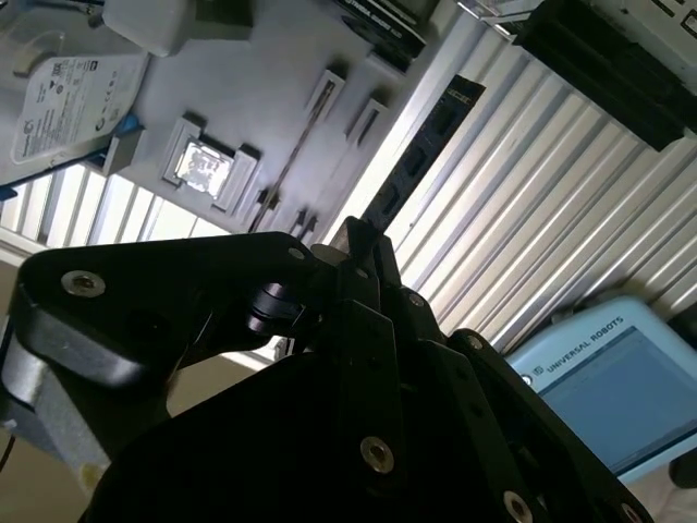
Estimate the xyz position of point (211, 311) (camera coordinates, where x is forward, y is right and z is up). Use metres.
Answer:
(0.092, -0.029, -0.011)

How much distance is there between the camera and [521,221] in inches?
14.39

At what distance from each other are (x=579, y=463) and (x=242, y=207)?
1.017 ft

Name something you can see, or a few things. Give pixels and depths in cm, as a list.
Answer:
- light blue teach pendant [610, 381]: 40.5 cm
- ram [419, 153]: 14.5 cm

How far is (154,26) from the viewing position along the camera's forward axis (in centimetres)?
17.5

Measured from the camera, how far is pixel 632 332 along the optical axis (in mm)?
379

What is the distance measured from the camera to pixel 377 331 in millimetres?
92

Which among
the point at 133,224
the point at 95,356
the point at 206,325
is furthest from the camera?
the point at 133,224

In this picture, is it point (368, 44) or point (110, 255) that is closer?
point (110, 255)

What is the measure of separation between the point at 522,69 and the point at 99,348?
332mm

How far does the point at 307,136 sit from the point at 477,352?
10.04 inches

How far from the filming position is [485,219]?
366mm

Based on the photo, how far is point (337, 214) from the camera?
361 mm

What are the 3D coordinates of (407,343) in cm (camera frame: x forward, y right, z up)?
(10.4, 1.5, -2.0)

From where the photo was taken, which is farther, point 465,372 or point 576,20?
point 576,20

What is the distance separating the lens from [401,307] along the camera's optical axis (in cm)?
11.4

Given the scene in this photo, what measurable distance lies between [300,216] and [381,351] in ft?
0.91

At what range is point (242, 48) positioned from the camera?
0.983 feet
